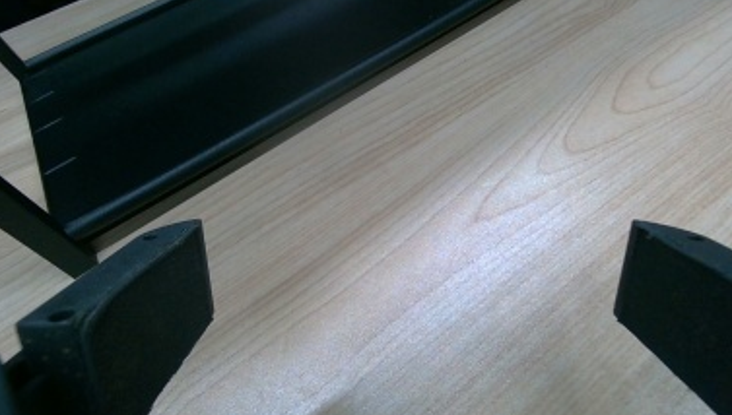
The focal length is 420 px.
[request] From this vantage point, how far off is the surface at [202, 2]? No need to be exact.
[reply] Around 13 inches
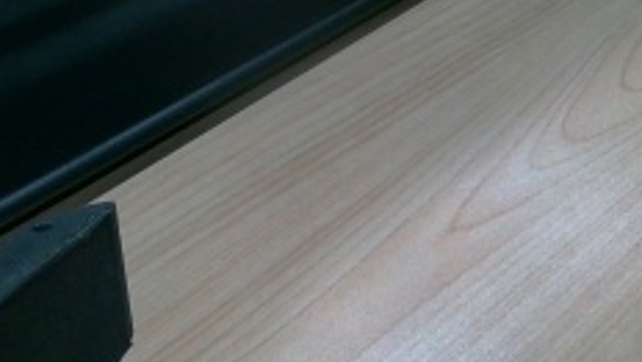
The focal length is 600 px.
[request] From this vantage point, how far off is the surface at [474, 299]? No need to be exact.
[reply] Around 7 inches
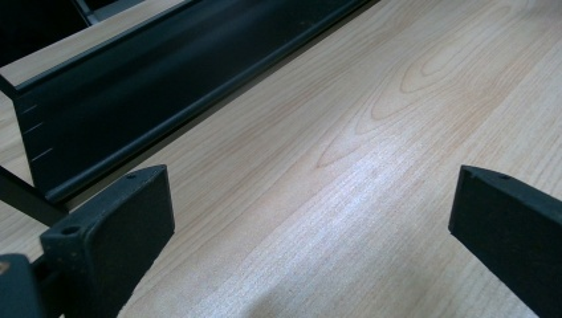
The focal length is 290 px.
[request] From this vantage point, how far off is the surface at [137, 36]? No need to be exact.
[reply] Around 14 inches
